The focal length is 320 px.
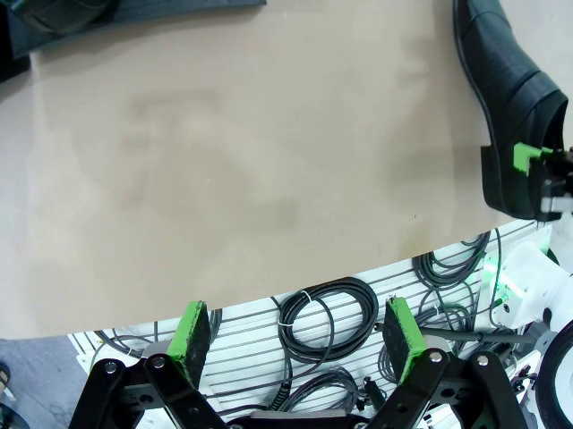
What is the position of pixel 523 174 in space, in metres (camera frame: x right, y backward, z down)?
(0.223, -0.243, -0.039)

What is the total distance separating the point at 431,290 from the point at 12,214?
67.4 cm

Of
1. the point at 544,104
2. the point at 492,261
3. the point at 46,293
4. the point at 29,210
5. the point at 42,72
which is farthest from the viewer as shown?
the point at 492,261

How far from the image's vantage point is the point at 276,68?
27.0 centimetres

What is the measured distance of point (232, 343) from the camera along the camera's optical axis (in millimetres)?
535

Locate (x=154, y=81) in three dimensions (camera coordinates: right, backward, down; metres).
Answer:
(-0.117, -0.256, -0.121)

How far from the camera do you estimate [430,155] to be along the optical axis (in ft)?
1.063

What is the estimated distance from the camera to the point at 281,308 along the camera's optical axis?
0.513 m

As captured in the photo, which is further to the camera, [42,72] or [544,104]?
[42,72]

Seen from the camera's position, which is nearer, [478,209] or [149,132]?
[149,132]

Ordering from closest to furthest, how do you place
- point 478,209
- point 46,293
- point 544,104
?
point 544,104, point 46,293, point 478,209

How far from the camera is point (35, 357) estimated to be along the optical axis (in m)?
1.297

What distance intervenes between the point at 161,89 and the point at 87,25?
99 mm

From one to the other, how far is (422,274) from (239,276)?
36.9cm

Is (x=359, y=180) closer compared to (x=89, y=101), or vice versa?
(x=89, y=101)

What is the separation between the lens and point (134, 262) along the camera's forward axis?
0.309m

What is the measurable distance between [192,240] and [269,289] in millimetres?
99

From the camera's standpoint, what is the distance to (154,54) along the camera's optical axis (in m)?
0.247

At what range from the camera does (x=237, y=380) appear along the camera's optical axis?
566 mm

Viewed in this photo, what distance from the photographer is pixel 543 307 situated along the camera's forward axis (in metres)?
0.461

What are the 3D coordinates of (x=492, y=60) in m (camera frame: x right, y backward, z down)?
(0.196, -0.235, -0.148)

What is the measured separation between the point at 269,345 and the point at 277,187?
0.352m

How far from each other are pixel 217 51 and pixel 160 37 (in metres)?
0.054
